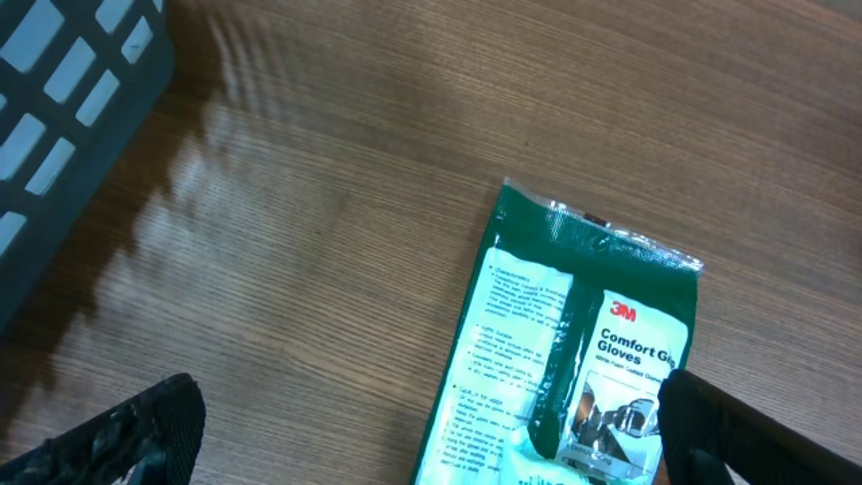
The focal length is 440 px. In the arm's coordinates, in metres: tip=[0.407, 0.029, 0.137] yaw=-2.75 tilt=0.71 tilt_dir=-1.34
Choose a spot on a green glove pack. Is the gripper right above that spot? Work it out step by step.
Green glove pack: at (575, 325)
Going straight down, the gripper lands at: (394, 369)
Gap right in the picture ≈ 0.099 m
Gap up in the picture ≈ 0.024 m
Picture right, in the arm's axes = (cos(yaw), sin(yaw)) = (cos(-2.75), sin(-2.75)) = (-0.924, -0.382)
Picture up, in the arm's axes = (-sin(yaw), cos(yaw)) = (0.382, -0.924)
Move = gap right * picture right + gap up * picture up = 0.099 * (-0.924, -0.382) + 0.024 * (0.382, -0.924) = (-0.082, -0.060) m
New position = tip + move = (0.407, 0.029) + (-0.082, -0.060) = (0.325, -0.031) m
Length of the move = sqrt((-0.082)^2 + (-0.060)^2) = 0.102 m
Lined up (within 0.02 m)? 0.102 >= 0.02, so no
